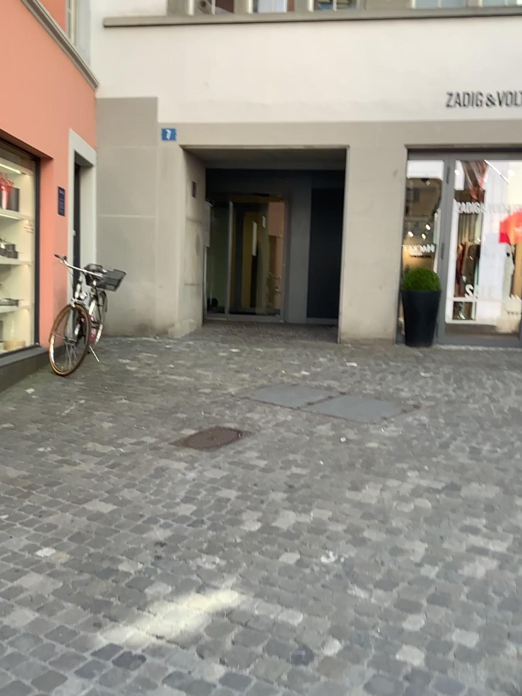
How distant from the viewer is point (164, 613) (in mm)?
2585

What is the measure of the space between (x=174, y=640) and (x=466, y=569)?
1.23 meters

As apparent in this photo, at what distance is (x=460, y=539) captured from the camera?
125 inches

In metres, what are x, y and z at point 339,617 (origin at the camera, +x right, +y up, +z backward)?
(0.28, -0.97, -2.56)

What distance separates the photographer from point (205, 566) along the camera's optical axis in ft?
9.67

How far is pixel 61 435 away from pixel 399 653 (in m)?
3.04

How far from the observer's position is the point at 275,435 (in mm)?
4777

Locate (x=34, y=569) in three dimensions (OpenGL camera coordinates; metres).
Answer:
(-0.93, -0.91, -2.92)

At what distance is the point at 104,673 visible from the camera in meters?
2.24

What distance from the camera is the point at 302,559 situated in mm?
3008

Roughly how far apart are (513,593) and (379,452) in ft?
5.76

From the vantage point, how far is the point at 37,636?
96.4 inches

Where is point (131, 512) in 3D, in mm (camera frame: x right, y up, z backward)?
(-635, -810, -3506)

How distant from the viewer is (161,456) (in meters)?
4.37

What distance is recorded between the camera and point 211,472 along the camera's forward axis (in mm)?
4083
